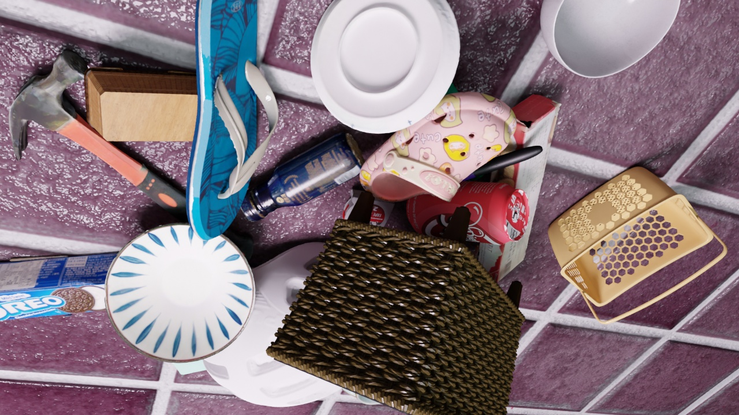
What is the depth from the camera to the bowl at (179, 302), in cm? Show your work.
Opposite edges: (105, 293), (255, 293)
Actual span parallel to the image plane ≈ 19.2 cm
Apparent span = 255 - 105 = 150 px
Focal length ≈ 530 px
Distance = focal length × actual span / apparent span = 530 × 19.2 / 150 = 67.8 cm
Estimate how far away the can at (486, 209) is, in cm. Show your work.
Opposite edges: (406, 203), (528, 217)
Actual span parallel to the image plane ≈ 15.5 cm
Apparent span = √((528 - 406)² + (217 - 203)²) = 123 px
Distance = focal length × actual span / apparent span = 530 × 15.5 / 123 = 66.8 cm
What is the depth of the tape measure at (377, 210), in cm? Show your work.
Opposite edges: (346, 202), (388, 219)
Actual span parallel to the image plane ≈ 6.1 cm
Apparent span = √((388 - 346)² + (219 - 202)²) = 45 px
Distance = focal length × actual span / apparent span = 530 × 6.1 / 45 = 71.8 cm
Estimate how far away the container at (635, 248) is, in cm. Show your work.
Opposite edges: (570, 283), (689, 202)
Actual span parallel to the image plane ≈ 20.0 cm
Apparent span = √((689 - 570)² + (283 - 202)²) = 144 px
Distance = focal length × actual span / apparent span = 530 × 20.0 / 144 = 73.6 cm
